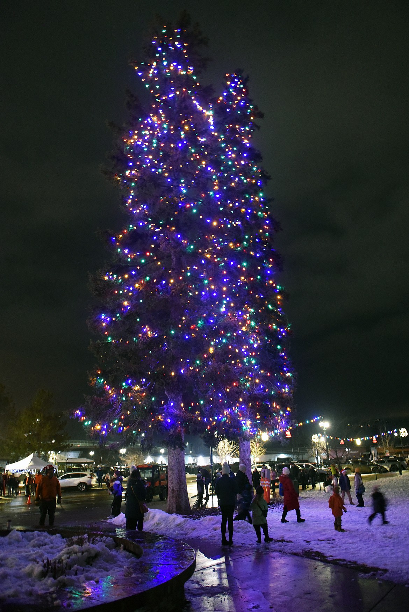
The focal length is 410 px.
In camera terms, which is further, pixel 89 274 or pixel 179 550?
pixel 89 274

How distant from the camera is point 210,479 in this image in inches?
1093

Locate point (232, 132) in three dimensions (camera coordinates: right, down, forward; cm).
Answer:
(152, -921, 2192)

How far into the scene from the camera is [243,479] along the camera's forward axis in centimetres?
1188

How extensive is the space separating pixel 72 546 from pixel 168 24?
2503 centimetres

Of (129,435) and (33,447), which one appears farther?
(33,447)

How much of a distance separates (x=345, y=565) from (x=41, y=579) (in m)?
5.05

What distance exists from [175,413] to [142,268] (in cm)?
680

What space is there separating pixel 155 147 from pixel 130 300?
746 cm

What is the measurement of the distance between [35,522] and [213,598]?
12936 mm

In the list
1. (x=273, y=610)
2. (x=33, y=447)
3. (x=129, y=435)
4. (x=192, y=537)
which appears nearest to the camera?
(x=273, y=610)

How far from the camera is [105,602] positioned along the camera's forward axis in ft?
14.0

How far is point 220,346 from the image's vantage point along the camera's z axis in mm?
16969

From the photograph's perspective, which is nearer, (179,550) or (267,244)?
(179,550)

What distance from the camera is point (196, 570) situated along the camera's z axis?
7555 mm

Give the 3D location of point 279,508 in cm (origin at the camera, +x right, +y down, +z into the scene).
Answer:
(305, 818, 1667)

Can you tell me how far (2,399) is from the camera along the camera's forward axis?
5866 centimetres

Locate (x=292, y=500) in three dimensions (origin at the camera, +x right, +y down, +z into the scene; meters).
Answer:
(2.55, 5.66, 11.99)

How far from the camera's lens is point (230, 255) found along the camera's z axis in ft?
61.9

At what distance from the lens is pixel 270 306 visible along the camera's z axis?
69.1ft

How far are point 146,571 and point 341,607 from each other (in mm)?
2557

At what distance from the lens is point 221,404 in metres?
16.3

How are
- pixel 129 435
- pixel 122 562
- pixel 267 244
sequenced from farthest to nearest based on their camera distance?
1. pixel 267 244
2. pixel 129 435
3. pixel 122 562
